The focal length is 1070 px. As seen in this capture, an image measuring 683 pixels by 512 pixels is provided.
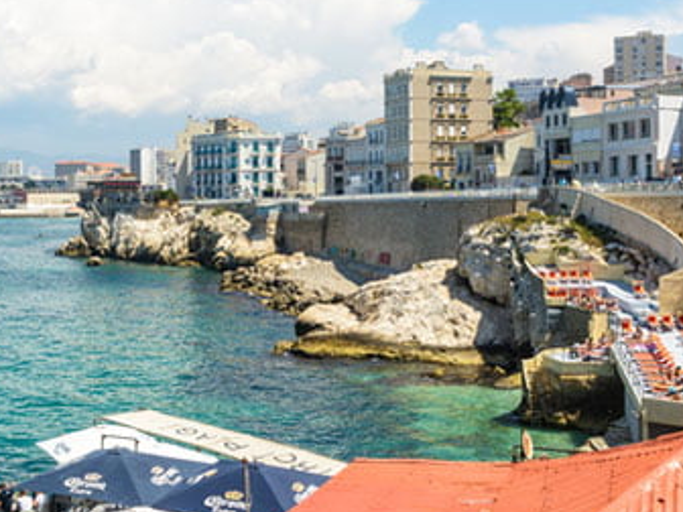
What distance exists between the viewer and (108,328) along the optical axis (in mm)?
57509

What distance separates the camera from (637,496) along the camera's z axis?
9804 millimetres

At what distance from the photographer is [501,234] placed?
50801 millimetres

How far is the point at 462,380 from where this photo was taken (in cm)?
3974

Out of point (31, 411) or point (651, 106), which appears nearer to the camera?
point (31, 411)

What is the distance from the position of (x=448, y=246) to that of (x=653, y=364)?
37.4 metres

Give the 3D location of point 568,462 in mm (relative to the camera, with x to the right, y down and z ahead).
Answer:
(2634, 2399, 12387)

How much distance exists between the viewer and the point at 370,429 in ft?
105

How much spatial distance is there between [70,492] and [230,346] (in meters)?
33.6

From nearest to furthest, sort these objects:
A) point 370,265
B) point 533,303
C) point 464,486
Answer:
point 464,486
point 533,303
point 370,265

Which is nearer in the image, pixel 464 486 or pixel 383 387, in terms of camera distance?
pixel 464 486

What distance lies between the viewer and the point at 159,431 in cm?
2102

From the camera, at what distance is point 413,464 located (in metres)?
13.3

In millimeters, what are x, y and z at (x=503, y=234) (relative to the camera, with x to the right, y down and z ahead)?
(7667, -1008, 50677)

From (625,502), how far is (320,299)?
2240 inches

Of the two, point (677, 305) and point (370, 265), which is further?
point (370, 265)

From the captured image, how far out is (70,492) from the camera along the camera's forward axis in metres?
16.3

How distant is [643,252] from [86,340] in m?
26.9

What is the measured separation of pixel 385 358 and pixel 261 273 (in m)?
34.2

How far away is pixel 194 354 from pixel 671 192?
22.1m

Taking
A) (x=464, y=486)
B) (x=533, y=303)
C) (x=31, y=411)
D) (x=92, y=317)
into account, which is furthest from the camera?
(x=92, y=317)

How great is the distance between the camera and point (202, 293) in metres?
74.7

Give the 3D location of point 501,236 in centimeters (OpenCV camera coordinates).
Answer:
(756, -91, 5058)
